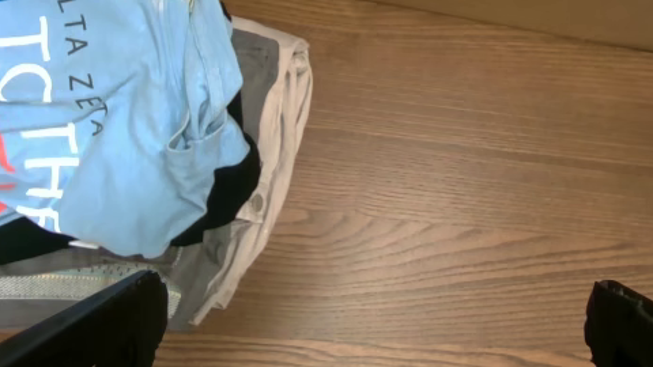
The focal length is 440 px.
[INFO] the light blue T-shirt at x=91, y=97 depth along approach from the fingertips: 20 centimeters
[INFO] the light blue T-shirt at x=91, y=97 left-right offset from the jaws: left: 19 centimeters
[INFO] the grey-beige garment at x=278, y=97 offset from fingertips along pointing direction: 33 centimeters
